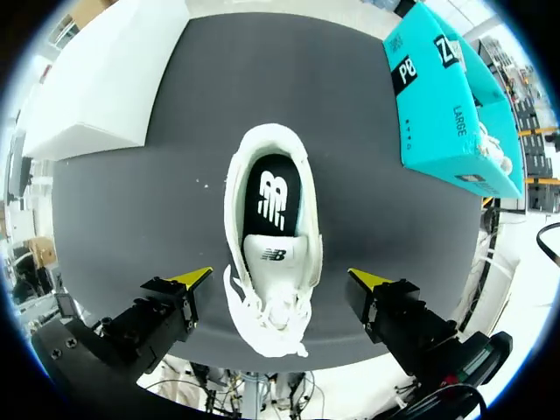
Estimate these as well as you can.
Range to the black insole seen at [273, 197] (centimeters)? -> 18.8
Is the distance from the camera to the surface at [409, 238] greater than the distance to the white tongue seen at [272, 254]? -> Yes
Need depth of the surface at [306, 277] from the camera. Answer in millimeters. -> 157
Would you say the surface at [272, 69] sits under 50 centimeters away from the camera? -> Yes
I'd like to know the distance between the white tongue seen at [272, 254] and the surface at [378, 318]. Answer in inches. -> 3.9
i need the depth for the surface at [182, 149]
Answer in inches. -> 8.8
